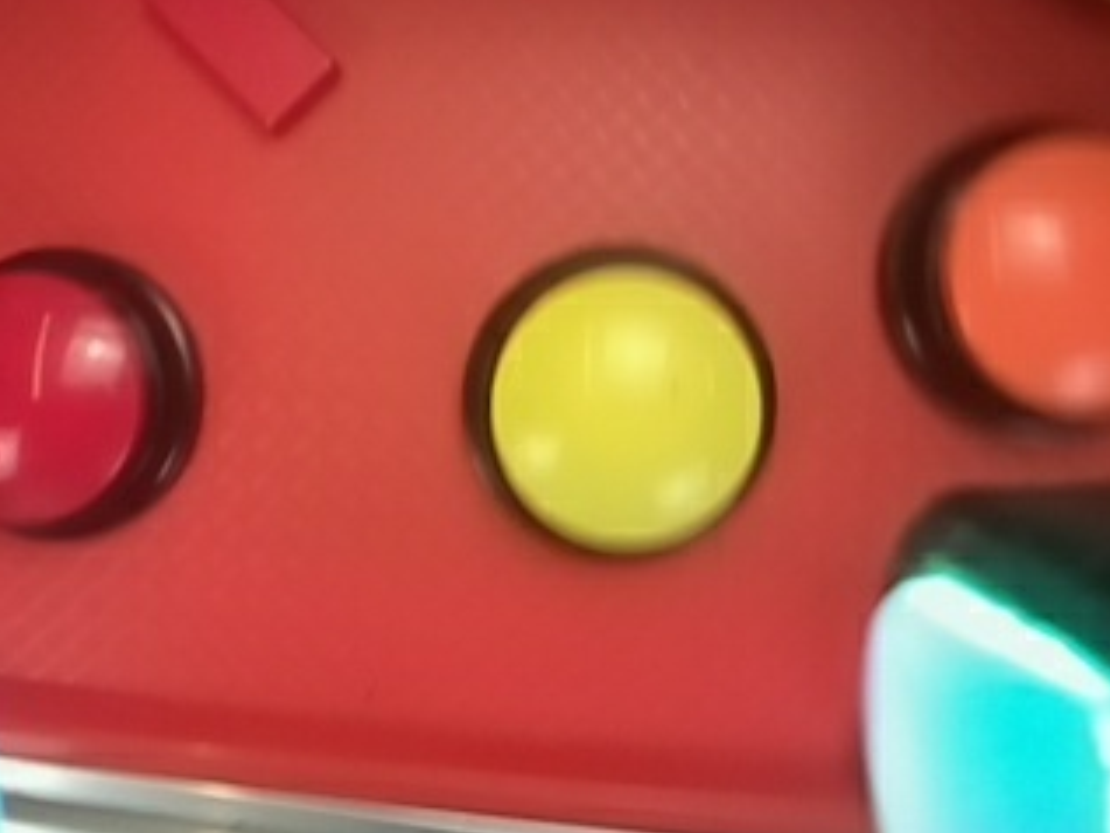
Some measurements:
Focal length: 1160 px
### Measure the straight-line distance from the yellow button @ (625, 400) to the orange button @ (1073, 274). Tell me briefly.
About 0.120 metres apart.

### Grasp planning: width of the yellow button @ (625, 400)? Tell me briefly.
It measures about 0.081 metres.

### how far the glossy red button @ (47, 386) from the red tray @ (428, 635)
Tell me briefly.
I get 0.129 metres.

